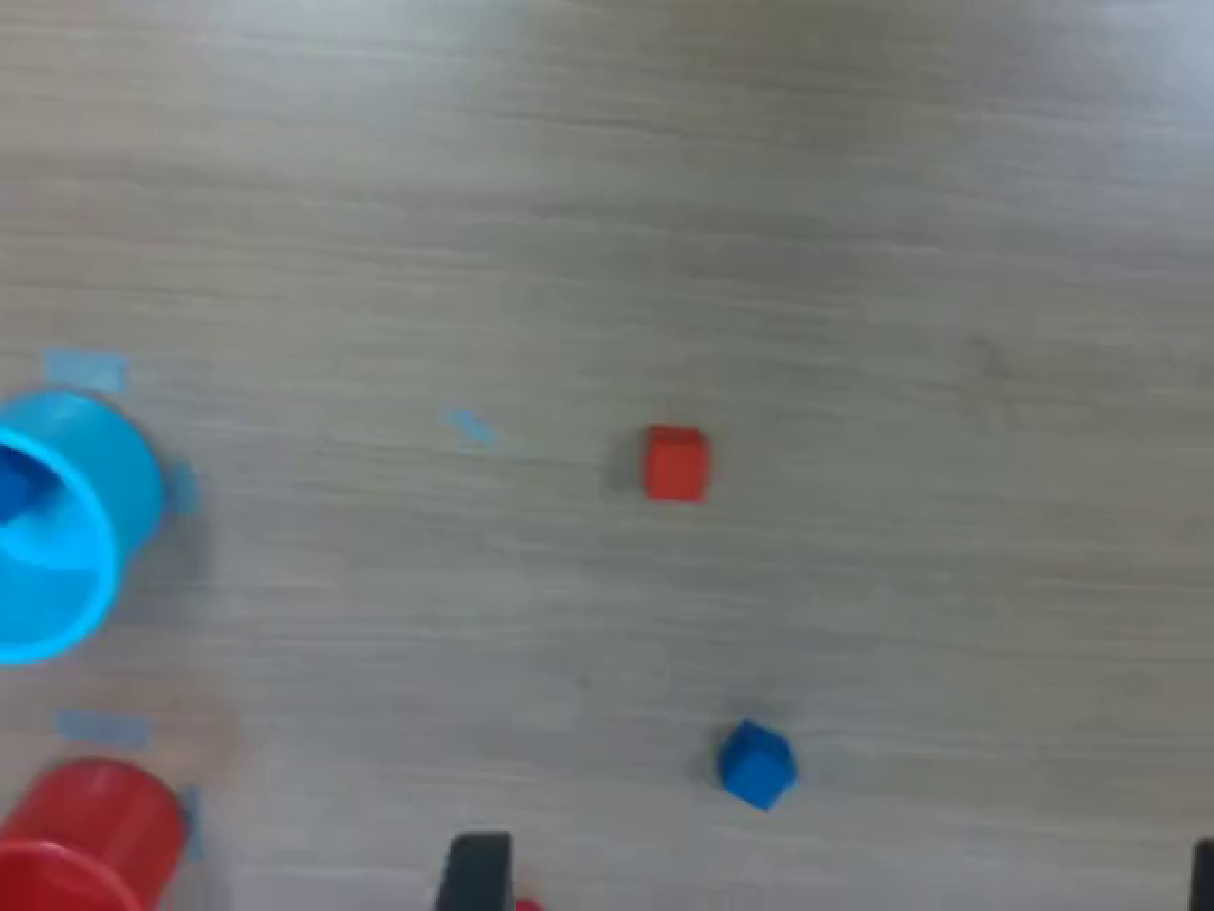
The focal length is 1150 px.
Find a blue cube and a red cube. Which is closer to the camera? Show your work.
Blue cube: at (755, 767), depth ≈ 53.1 cm
Red cube: at (676, 465), depth ≈ 47.7 cm
Compare the depths: 47.7 < 53.1
Closer to the camera: red cube
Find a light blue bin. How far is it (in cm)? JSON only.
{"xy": [67, 522], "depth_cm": 50.4}
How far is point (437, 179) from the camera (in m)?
0.461
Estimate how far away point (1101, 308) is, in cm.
48.3
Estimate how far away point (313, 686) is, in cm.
54.2
